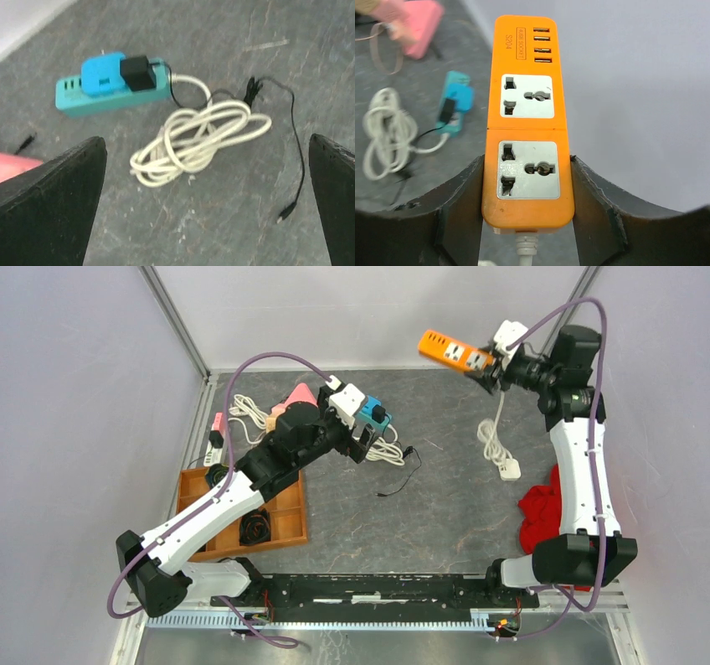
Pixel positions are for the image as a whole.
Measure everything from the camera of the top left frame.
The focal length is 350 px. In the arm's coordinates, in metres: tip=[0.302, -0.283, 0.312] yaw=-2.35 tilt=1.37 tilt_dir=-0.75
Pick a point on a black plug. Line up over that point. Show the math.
Black plug: pixel (139, 73)
Spot straight below the gripper: (243, 233)
Offset right in the image ≈ -0.114 m
Offset up in the image ≈ 0.180 m
Image right, in the arm's axes = (cos(yaw), sin(yaw)) = (cos(-2.35), sin(-2.35)) = (-0.703, -0.711)
Image up, in the arm's axes = (-sin(yaw), cos(yaw)) = (0.711, -0.703)
Move = offset right × image right + offset up × image up = -0.114 × (-0.703, -0.711) + 0.180 × (0.711, -0.703) = (0.208, -0.045) m
Goal = tip + move = (0.302, -0.283) + (0.208, -0.045) = (0.510, -0.328) m
Distance to move = √(0.208² + (-0.045)²) = 0.213 m
Lined up already (within 0.02 m)? 0.213 ≥ 0.02, so no
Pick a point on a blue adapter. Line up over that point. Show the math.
Blue adapter: pixel (102, 73)
Spot straight below the gripper: (243, 233)
Offset right in the image ≈ -0.176 m
Offset up in the image ≈ 0.203 m
Image right, in the arm's axes = (cos(yaw), sin(yaw)) = (cos(-2.35), sin(-2.35)) = (-0.703, -0.711)
Image up, in the arm's axes = (-sin(yaw), cos(yaw)) = (0.711, -0.703)
Move = offset right × image right + offset up × image up = -0.176 × (-0.703, -0.711) + 0.203 × (0.711, -0.703) = (0.268, -0.018) m
Goal = tip + move = (0.302, -0.283) + (0.268, -0.018) = (0.570, -0.301) m
Distance to move = √(0.268² + (-0.018)²) = 0.269 m
Lined up already (within 0.02 m)? 0.269 ≥ 0.02, so no
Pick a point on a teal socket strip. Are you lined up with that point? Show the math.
Teal socket strip: pixel (74, 95)
Spot straight below the gripper: (243, 233)
Offset right in the image ≈ -0.222 m
Offset up in the image ≈ 0.180 m
Image right, in the arm's axes = (cos(yaw), sin(yaw)) = (cos(-2.35), sin(-2.35)) = (-0.703, -0.711)
Image up, in the arm's axes = (-sin(yaw), cos(yaw)) = (0.711, -0.703)
Move = offset right × image right + offset up × image up = -0.222 × (-0.703, -0.711) + 0.180 × (0.711, -0.703) = (0.284, 0.031) m
Goal = tip + move = (0.302, -0.283) + (0.284, 0.031) = (0.586, -0.252) m
Distance to move = √(0.284² + 0.031²) = 0.286 m
Lined up (within 0.02 m)? 0.286 ≥ 0.02, so no
